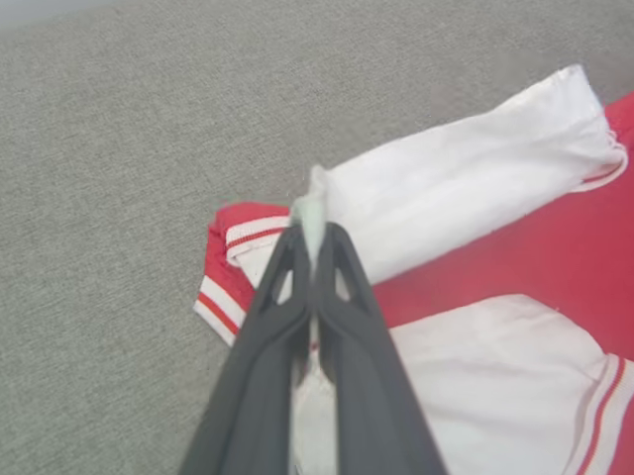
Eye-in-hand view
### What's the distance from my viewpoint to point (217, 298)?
It's 21.9 cm away.

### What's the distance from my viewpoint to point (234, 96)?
It's 29.7 cm away.

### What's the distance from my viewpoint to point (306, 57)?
It's 32.1 cm away.

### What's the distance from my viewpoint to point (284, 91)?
It's 30.1 cm away.

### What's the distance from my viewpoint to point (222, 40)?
It's 32.8 cm away.

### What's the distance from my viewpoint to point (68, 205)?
It's 24.9 cm away.

